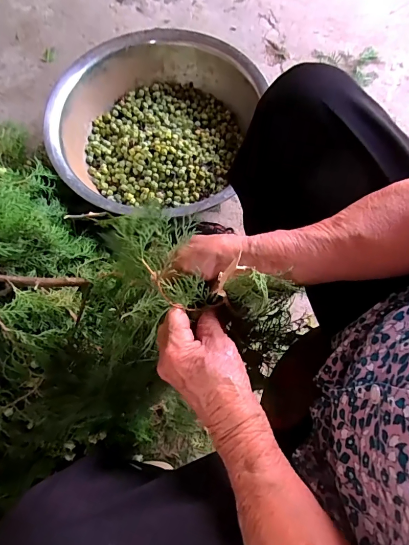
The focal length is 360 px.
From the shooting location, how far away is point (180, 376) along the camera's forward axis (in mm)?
293

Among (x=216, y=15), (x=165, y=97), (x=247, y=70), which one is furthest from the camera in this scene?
(x=216, y=15)

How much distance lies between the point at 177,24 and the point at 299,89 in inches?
32.61

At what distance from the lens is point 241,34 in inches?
37.77

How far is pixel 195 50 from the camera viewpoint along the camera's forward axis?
77.1 cm

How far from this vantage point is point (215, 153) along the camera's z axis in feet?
2.59

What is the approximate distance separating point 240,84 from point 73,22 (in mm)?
548

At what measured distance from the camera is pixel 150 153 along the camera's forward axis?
2.458 feet

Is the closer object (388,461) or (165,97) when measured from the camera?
(388,461)

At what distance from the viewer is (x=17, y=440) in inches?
21.49

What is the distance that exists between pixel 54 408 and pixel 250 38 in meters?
0.99

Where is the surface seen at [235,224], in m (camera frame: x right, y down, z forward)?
(0.069, -0.107, 0.788)

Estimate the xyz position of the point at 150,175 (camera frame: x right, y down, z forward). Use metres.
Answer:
(-0.114, -0.206, 0.750)

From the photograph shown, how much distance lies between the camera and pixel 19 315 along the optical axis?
479 millimetres

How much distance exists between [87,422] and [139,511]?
13.76 inches

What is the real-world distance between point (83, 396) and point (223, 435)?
323 millimetres

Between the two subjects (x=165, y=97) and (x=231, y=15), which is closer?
(x=165, y=97)

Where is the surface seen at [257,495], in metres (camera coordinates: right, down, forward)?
(0.038, 0.160, 0.255)

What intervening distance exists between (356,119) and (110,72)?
652 mm

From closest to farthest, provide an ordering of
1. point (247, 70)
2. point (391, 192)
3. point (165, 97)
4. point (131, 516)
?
point (131, 516) < point (391, 192) < point (247, 70) < point (165, 97)

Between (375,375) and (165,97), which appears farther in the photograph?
(165,97)

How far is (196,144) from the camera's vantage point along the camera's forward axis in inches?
30.87

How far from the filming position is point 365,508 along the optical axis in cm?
25.0
